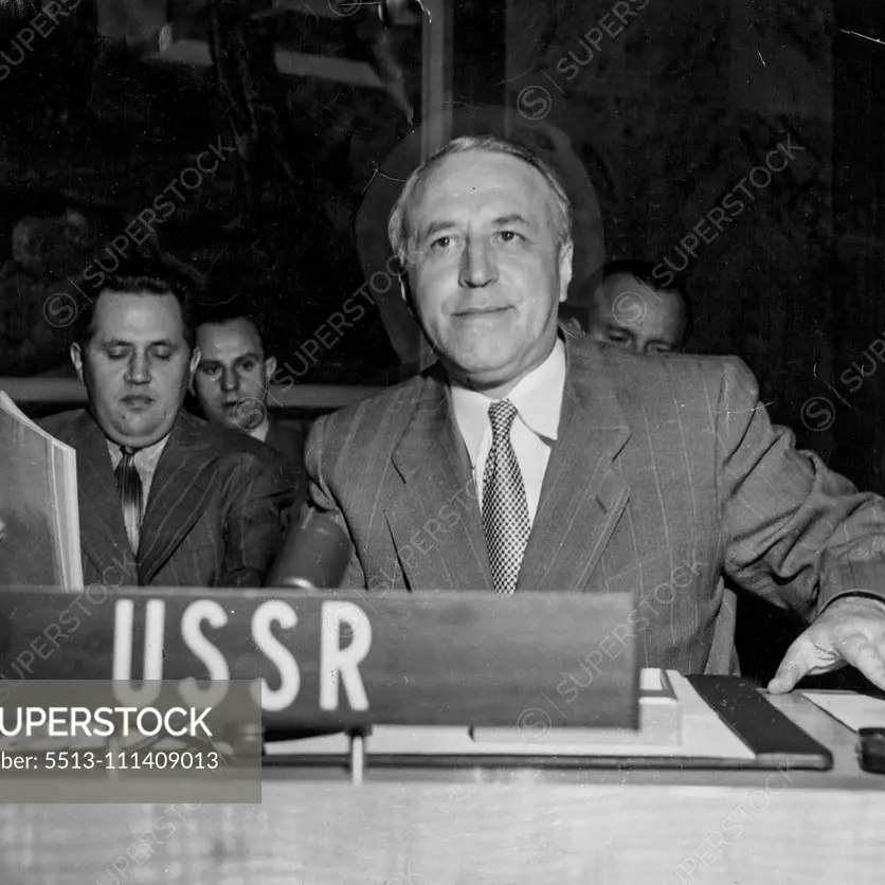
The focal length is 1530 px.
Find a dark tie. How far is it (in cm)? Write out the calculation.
Location: (505, 501)
Opposite edges: (501, 399), (507, 592)
Size in the image = √((507 - 501)² + (592 - 399)²) = 193 px
Actual size ≈ 24.5 cm
Depth = focal length × actual size / size in the image = 1530 × 24.5 / 193 = 194.2 cm
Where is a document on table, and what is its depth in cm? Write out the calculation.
Location: (547, 740)
Opposite edges: (266, 748), (729, 732)
Size in the image = √((729 - 266)² + (748 - 732)²) = 463 px
Actual size ≈ 41.9 cm
Depth = focal length × actual size / size in the image = 1530 × 41.9 / 463 = 138.5 cm
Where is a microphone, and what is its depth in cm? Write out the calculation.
Location: (312, 556)
Opposite edges: (280, 588), (339, 525)
Size in the image = √((339 - 280)² + (588 - 525)²) = 86 px
Actual size ≈ 8.5 cm
Depth = focal length × actual size / size in the image = 1530 × 8.5 / 86 = 151.2 cm
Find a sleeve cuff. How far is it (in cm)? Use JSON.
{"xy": [868, 596], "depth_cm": 168.8}
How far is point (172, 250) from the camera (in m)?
2.428
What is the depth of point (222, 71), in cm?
241.8
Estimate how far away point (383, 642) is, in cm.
139.7
